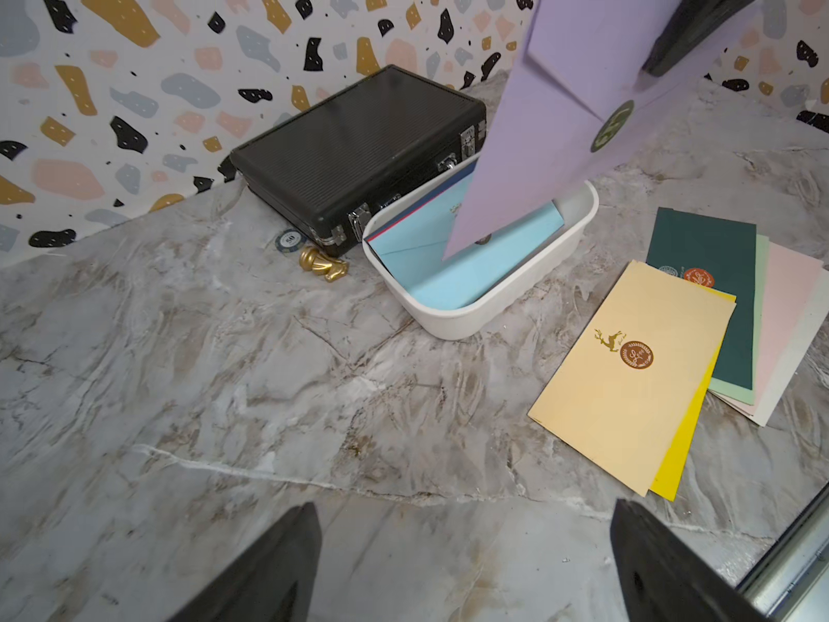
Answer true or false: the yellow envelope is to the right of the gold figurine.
True.
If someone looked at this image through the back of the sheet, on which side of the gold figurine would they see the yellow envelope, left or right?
Left.
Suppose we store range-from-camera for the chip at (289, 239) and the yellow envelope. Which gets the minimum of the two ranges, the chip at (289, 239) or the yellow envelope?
The yellow envelope.
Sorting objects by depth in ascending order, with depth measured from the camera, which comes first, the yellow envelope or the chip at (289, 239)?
The yellow envelope.
